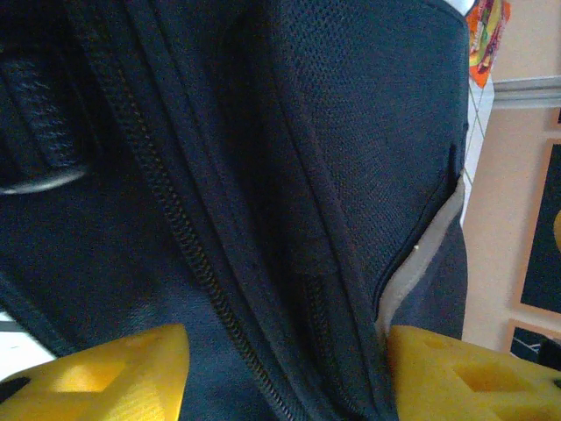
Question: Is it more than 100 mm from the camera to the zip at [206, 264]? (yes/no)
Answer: No

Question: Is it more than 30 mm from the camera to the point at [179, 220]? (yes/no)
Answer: Yes

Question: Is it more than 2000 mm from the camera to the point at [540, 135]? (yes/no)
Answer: No

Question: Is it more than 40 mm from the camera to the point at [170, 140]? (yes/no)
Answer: Yes

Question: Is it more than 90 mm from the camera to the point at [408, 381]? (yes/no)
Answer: No

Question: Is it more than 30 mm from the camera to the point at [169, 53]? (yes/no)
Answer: Yes

